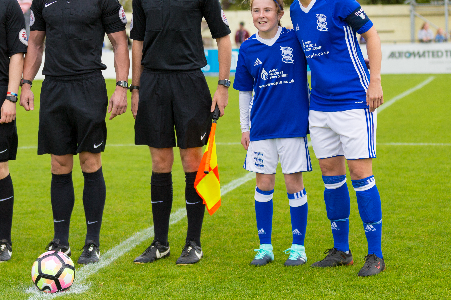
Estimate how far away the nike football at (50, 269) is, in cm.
403.9
